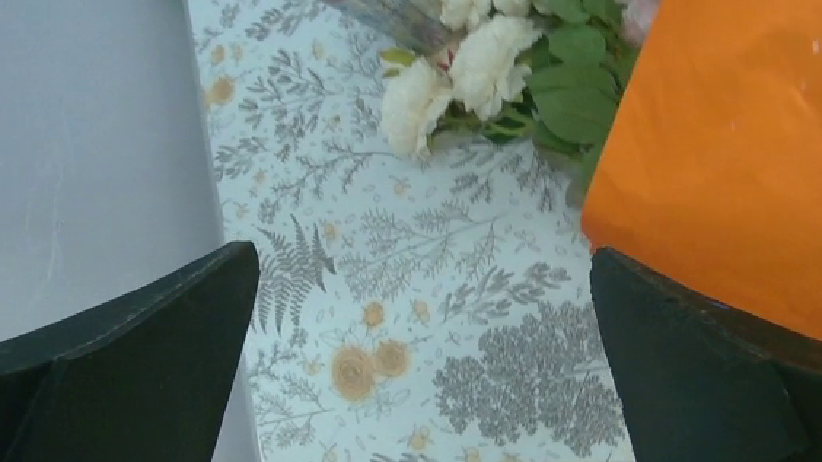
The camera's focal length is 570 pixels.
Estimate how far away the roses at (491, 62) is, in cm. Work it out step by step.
Actual size ≈ 6.8 cm
Edge pixels: (475, 114), (507, 17)
Apparent size = √((507 − 475)² + (114 − 17)²) = 102 px
Depth = focal length × actual size / apparent size = 570 × 6.8 / 102 = 38.0 cm
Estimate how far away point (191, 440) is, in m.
0.110
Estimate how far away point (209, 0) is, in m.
0.582
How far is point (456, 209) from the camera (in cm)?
44.5
